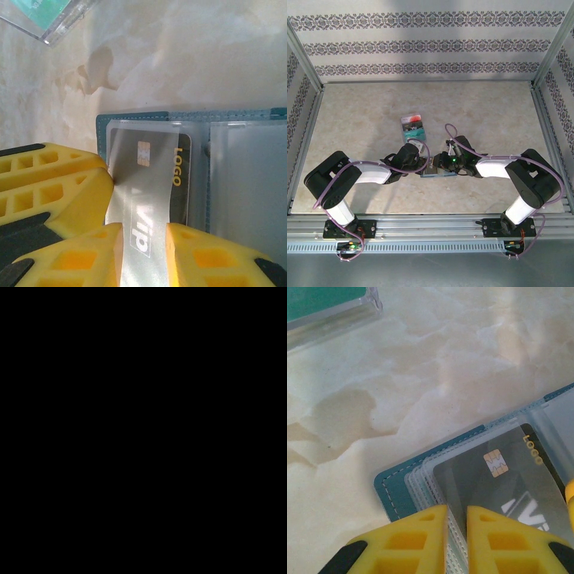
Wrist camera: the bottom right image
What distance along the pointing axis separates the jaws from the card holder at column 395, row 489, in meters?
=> That'd be 0.008m.
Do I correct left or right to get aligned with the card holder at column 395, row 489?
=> Left, I think.
